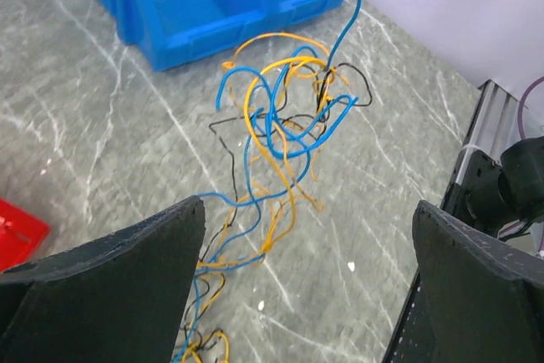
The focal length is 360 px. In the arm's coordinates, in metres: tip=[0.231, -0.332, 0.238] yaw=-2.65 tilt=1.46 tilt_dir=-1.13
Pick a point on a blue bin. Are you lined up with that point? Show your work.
Blue bin: pixel (187, 7)
Spot straight below the gripper: (221, 304)
Error right in the picture ≈ -0.101 m
Error up in the picture ≈ 0.345 m
Picture right, in the arm's axes = (cos(yaw), sin(yaw)) = (cos(-2.65), sin(-2.65)) = (-0.882, -0.472)
Picture up, in the arm's axes = (-sin(yaw), cos(yaw)) = (0.472, -0.882)
Move = error right × picture right + error up × picture up = -0.101 × (-0.882, -0.472) + 0.345 × (0.472, -0.882) = (0.252, -0.257) m
Target = tip + move = (0.231, -0.332) + (0.252, -0.257) = (0.483, -0.589) m
Distance to move = √(0.252² + (-0.257)²) = 0.360 m
Lined up (within 0.02 m)? 0.360 ≥ 0.02, so no
